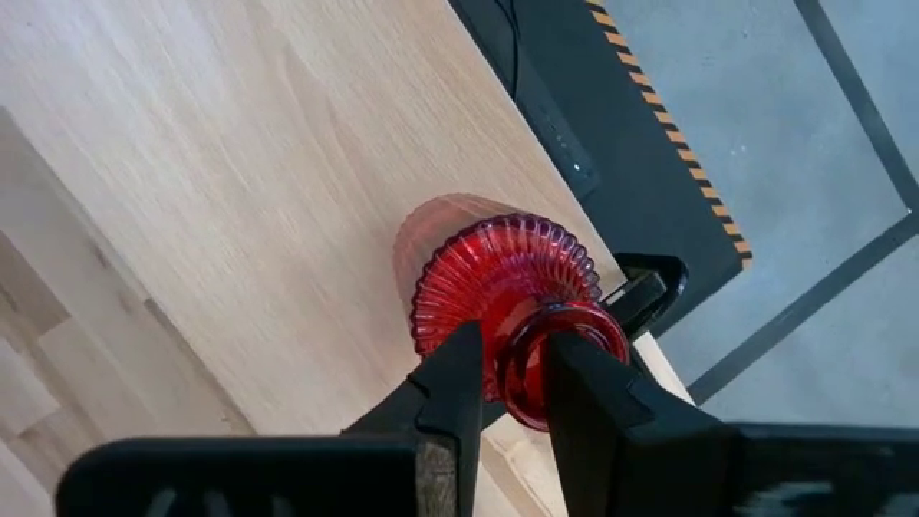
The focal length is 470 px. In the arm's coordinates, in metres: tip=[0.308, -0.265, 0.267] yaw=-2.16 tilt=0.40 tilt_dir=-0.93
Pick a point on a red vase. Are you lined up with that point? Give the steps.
Red vase: pixel (493, 264)
Where the gripper would land: (513, 337)
Error right in the image ≈ -0.003 m
Error up in the image ≈ 0.017 m
Image right, in the arm's axes = (cos(yaw), sin(yaw)) = (cos(-2.16), sin(-2.16)) = (-0.556, -0.831)
Image up, in the arm's axes = (-sin(yaw), cos(yaw)) = (0.831, -0.556)
Move = error right * image right + error up * image up = -0.003 * (-0.556, -0.831) + 0.017 * (0.831, -0.556) = (0.016, -0.007) m
Target = tip + move = (0.308, -0.265) + (0.016, -0.007) = (0.324, -0.272) m
Distance to move = sqrt(0.016^2 + (-0.007)^2) = 0.017 m
Lined up (within 0.02 m)? 0.017 < 0.02, so yes
